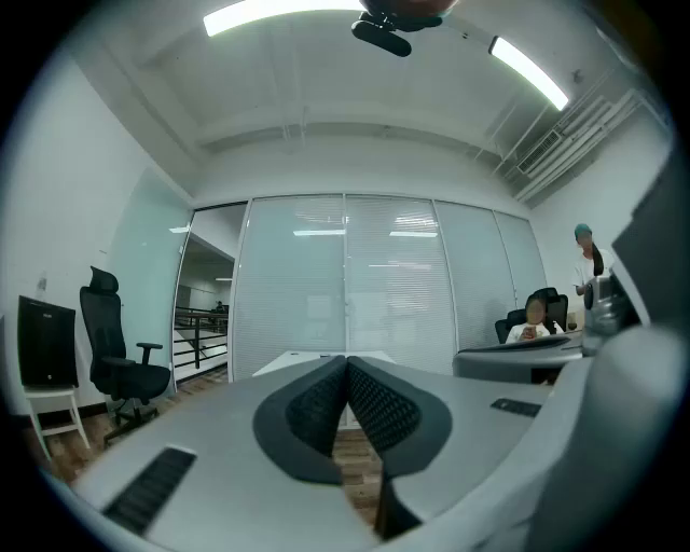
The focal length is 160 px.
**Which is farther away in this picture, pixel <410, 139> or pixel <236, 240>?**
Pixel <410, 139>

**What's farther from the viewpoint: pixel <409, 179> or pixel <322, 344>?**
Pixel <409, 179>

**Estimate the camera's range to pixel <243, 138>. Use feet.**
About 6ft

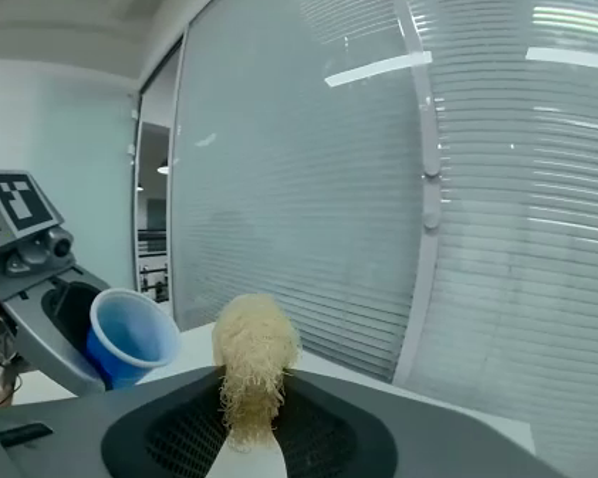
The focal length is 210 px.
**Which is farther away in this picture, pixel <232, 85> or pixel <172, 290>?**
Pixel <172, 290>

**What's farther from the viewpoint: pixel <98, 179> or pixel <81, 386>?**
Pixel <98, 179>

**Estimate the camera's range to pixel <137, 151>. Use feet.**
About 5ft

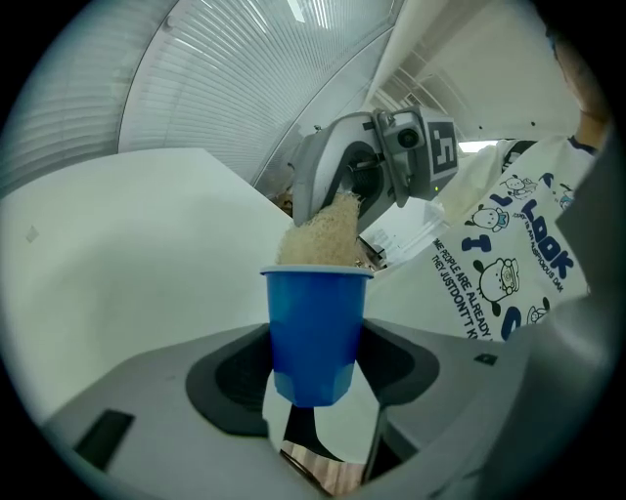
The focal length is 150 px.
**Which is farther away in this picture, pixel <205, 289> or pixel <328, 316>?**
Pixel <205, 289>

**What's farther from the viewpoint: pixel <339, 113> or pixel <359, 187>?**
Pixel <339, 113>

